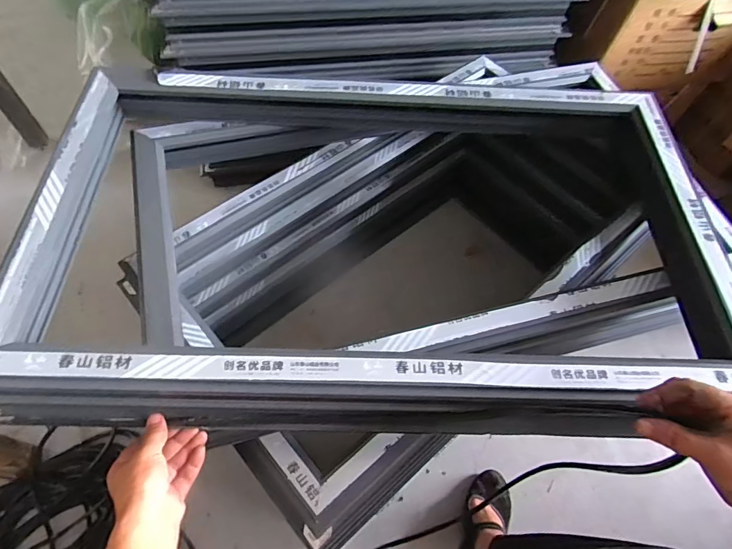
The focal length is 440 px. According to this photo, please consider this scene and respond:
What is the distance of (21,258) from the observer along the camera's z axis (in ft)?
1.63

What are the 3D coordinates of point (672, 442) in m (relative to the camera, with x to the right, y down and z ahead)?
(0.263, 0.145, 0.375)

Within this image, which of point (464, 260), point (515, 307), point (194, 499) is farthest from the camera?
point (464, 260)

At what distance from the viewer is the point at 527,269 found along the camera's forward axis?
1143mm

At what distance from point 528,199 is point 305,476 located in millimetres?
933

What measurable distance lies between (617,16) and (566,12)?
0.12 metres

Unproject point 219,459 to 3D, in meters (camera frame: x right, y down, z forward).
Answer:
(-0.296, 0.374, 0.863)

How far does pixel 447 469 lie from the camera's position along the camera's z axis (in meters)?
0.91

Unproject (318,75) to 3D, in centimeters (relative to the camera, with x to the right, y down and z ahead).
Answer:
(-11.2, -46.4, 106.4)

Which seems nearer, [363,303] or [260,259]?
[260,259]

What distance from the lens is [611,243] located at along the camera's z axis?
2.459 feet

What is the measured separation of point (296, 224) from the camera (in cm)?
89.0

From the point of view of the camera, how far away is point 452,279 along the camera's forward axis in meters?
1.16

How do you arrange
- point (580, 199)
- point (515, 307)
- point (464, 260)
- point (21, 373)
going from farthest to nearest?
point (464, 260) > point (580, 199) > point (515, 307) > point (21, 373)

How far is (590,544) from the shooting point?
0.56 metres

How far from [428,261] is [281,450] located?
0.73m

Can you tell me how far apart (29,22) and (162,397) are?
1853 millimetres

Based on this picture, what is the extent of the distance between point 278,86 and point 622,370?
591mm

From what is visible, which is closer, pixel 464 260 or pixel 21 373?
pixel 21 373

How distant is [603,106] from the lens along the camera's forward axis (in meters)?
0.72

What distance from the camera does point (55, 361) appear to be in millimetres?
439

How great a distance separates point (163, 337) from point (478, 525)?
64.0 cm

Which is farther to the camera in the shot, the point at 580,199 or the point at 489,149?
the point at 489,149
